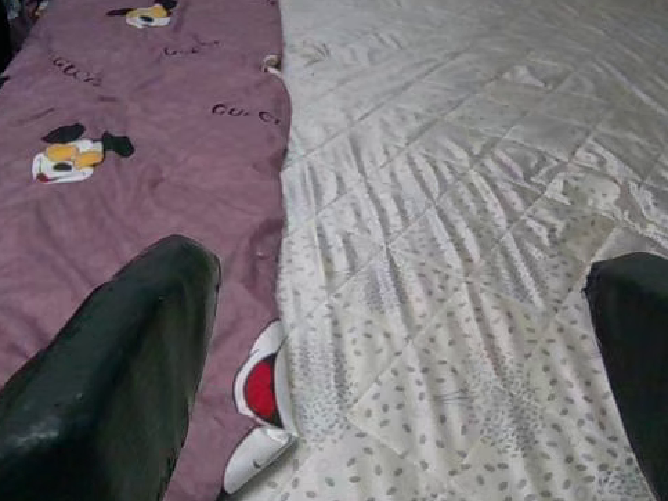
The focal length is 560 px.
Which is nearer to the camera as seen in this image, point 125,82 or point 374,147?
point 374,147

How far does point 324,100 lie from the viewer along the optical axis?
33.93 inches

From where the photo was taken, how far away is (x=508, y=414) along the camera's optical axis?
460 mm

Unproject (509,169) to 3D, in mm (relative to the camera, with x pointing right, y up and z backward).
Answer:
(229, 105, -718)

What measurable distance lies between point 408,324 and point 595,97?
55.9cm

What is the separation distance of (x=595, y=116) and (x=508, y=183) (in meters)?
0.234

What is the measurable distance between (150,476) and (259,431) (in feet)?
1.195

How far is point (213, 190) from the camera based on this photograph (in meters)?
0.650

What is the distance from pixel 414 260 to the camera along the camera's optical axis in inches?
23.53

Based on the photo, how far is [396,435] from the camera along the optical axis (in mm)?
450

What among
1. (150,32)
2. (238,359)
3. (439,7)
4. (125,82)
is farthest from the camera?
(439,7)

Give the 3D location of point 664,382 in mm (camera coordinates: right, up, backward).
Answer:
(46, -19, -77)

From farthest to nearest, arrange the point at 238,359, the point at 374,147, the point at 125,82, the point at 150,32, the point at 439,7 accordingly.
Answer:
1. the point at 439,7
2. the point at 150,32
3. the point at 125,82
4. the point at 374,147
5. the point at 238,359

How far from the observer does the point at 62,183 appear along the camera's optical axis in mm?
687

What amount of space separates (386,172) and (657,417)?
2.141ft

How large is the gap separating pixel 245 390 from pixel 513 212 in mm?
382

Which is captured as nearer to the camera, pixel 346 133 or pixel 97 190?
pixel 97 190

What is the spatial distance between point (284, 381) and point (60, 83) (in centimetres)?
64.6

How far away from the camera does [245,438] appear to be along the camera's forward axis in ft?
1.370

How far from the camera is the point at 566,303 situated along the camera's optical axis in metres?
0.546

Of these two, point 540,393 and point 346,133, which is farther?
point 346,133

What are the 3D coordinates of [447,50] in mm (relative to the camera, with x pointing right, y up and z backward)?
(206, 360, -996)

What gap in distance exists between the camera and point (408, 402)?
0.473 meters
